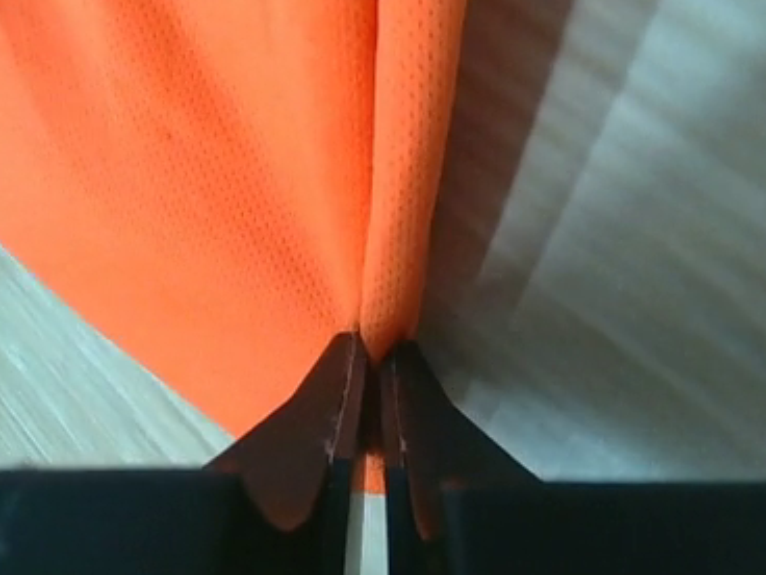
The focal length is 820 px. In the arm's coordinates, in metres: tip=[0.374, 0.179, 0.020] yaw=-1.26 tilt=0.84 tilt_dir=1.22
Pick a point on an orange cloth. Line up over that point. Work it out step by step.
Orange cloth: pixel (142, 1)
Going straight down, the gripper lands at: (401, 338)
Offset right in the image ≈ -0.050 m
Offset up in the image ≈ 0.059 m
Image right, in the arm's axes = (cos(yaw), sin(yaw)) = (cos(-1.26), sin(-1.26)) = (0.306, -0.952)
Image up, in the arm's axes = (-sin(yaw), cos(yaw)) = (0.952, 0.306)
Move = offset right × image right + offset up × image up = -0.050 × (0.306, -0.952) + 0.059 × (0.952, 0.306) = (0.041, 0.066) m
Target = tip + move = (0.374, 0.179) + (0.041, 0.066) = (0.415, 0.245) m
Distance to move = √(0.041² + 0.066²) = 0.078 m
Lined up to begin with (within 0.02 m)? 0.078 ≥ 0.02, so no
